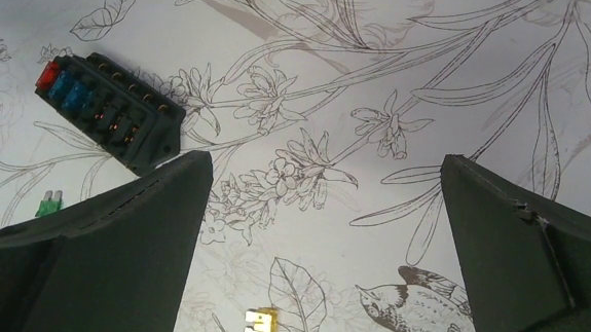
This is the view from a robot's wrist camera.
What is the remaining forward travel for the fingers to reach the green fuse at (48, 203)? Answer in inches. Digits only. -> 2.1
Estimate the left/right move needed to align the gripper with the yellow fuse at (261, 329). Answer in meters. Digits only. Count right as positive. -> -0.034
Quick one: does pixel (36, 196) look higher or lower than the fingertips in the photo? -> lower
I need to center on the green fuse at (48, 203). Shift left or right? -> left
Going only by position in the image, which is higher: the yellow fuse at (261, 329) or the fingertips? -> the fingertips
